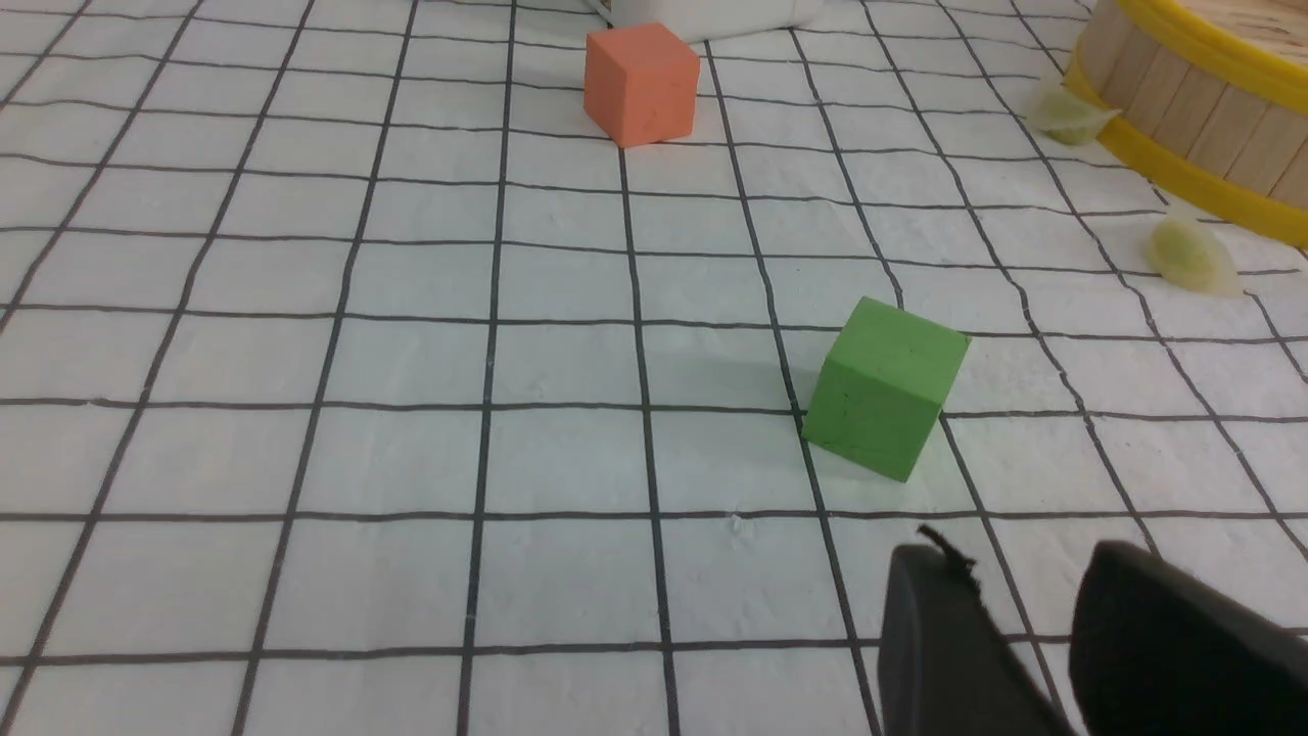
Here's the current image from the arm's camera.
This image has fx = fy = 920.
Would a stick that only spans the distance from the camera to the orange cube seen at (641, 84) be long enough to touch the green cube seen at (886, 388) from the camera?
Answer: yes
Would the horizontal pixel coordinate of the centre be smaller than that of the green cube seen at (886, 388)?
Answer: yes
Would the horizontal pixel coordinate of the centre be larger than that of the green cube seen at (886, 388)?
Answer: no
Measuring in pixels up from the bottom edge of the photo, is the green cube seen at (886, 388) at a lesser height than the orange cube seen at (641, 84)?
Answer: yes
If you ran a tape measure from the lens to each object, which of the orange cube seen at (641, 84) or the green cube seen at (886, 388) would give the larger reading?
Answer: the orange cube
